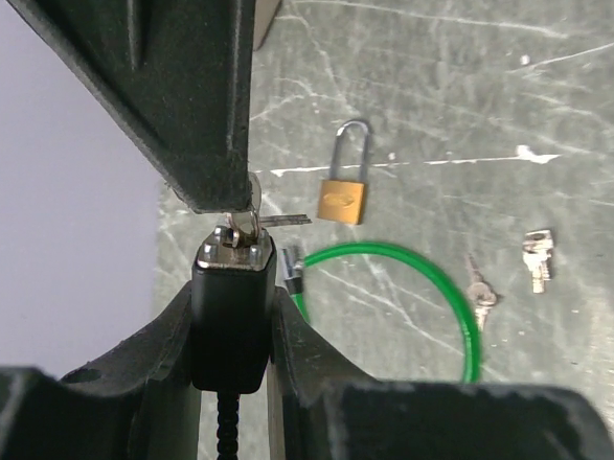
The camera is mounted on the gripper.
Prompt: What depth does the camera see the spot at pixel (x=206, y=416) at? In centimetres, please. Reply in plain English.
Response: The spot at pixel (x=206, y=416) appears at a camera distance of 66.0 centimetres.

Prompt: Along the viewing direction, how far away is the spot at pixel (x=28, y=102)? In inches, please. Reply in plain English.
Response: The z-distance from the camera to the spot at pixel (x=28, y=102) is 24.1 inches.

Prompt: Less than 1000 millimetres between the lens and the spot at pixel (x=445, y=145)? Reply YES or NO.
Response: YES

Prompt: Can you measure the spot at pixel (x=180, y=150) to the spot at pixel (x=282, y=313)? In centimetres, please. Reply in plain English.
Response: Measured in 3D, the distance from the spot at pixel (x=180, y=150) to the spot at pixel (x=282, y=313) is 4.8 centimetres.

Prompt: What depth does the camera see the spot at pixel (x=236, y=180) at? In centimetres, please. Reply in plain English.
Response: The range from the camera to the spot at pixel (x=236, y=180) is 9.7 centimetres.

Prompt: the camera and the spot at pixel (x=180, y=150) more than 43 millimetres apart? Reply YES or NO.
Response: YES

